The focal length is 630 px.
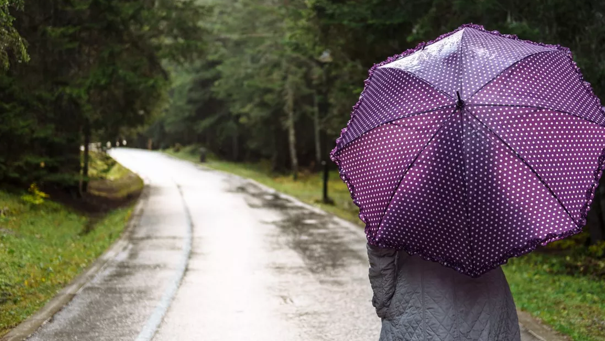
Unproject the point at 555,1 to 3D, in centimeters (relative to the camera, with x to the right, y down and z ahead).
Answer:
(437, -291, 1093)

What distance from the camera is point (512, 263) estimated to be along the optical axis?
12.5 meters

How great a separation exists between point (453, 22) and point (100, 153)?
13743mm

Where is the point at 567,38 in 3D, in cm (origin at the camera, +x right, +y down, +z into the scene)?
(474, -236, 1131)

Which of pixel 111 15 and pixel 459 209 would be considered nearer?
pixel 459 209

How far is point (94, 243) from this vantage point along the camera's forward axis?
44.4 feet

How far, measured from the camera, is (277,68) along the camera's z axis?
111ft

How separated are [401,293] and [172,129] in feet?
160

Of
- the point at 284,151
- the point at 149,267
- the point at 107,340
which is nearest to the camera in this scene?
the point at 107,340

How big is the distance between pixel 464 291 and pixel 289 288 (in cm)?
647

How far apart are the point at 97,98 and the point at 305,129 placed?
22.8m

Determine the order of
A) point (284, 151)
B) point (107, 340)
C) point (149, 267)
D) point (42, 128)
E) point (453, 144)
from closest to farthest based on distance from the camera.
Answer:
1. point (453, 144)
2. point (107, 340)
3. point (149, 267)
4. point (42, 128)
5. point (284, 151)

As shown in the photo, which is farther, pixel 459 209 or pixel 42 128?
pixel 42 128

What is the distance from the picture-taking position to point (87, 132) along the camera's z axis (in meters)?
19.2

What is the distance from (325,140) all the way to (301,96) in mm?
4524

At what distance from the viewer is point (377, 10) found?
1354 centimetres

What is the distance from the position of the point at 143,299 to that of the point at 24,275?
2.37 meters

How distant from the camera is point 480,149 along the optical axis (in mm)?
2947

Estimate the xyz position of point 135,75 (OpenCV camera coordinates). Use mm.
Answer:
(-4582, -2617, 17476)

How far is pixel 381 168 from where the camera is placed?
10.6ft

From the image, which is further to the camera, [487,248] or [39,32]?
[39,32]

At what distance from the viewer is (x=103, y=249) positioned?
12668 millimetres

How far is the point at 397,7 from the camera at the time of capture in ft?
43.8
